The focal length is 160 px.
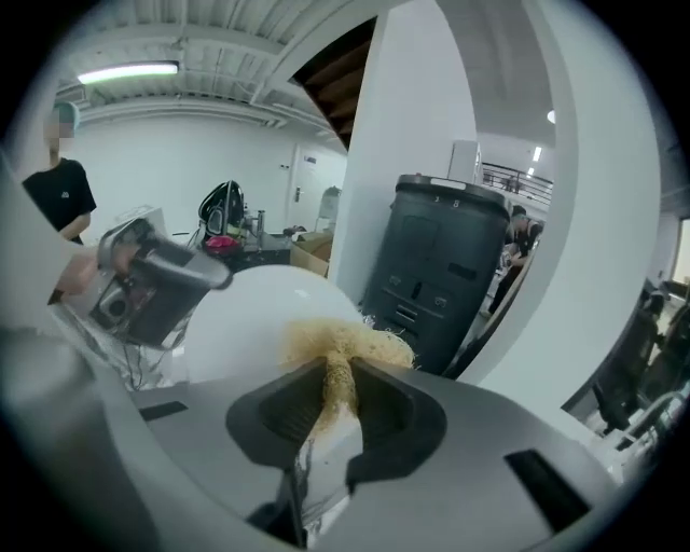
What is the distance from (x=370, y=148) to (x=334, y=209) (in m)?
1.258

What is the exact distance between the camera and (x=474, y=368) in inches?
15.80

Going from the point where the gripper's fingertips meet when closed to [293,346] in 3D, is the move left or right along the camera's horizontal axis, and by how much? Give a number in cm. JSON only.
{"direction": "left", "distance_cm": 2.9}

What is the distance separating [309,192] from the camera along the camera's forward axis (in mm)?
3270

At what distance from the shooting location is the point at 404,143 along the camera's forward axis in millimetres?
804

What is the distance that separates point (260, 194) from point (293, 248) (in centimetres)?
228.1

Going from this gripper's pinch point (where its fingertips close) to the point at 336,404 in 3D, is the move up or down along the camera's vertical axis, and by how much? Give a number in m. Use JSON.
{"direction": "down", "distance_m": 0.036}

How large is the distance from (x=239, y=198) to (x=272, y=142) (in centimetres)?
250.2

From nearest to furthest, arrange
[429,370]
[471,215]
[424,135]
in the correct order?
1. [471,215]
2. [429,370]
3. [424,135]

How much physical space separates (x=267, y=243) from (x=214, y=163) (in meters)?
2.538

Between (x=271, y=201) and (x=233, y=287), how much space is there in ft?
11.077

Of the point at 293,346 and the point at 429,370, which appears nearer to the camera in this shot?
the point at 293,346

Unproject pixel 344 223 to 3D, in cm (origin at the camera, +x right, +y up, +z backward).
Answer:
(2.1, 28.0, -81.3)

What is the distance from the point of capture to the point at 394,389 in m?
0.067

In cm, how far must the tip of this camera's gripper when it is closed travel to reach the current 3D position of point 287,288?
7.4

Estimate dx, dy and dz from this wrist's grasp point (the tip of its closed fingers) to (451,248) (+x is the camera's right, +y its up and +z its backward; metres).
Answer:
(0.435, 0.167, -0.446)

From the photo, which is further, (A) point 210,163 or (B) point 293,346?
(A) point 210,163

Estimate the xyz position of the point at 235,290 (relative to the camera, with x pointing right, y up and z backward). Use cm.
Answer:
(-9.2, -1.1, -12.9)

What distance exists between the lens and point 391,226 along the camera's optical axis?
0.721 meters

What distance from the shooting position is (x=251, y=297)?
0.134 m

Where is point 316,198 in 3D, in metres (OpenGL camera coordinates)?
(-0.538, 1.779, -3.424)

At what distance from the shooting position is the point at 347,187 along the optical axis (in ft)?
2.470

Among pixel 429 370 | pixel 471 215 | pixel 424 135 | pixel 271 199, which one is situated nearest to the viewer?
pixel 471 215

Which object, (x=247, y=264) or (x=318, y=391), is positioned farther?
(x=247, y=264)

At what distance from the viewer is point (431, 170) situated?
1.125m

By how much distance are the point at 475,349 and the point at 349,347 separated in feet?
3.779

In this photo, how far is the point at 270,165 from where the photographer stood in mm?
2529
